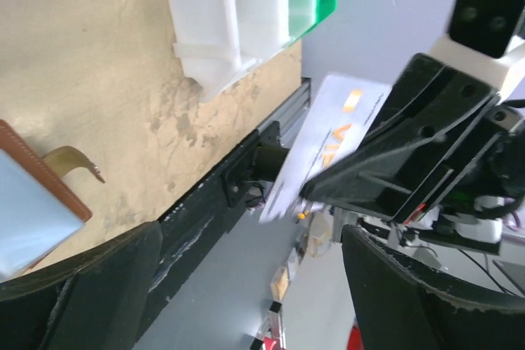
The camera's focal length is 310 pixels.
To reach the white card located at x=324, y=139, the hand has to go right.
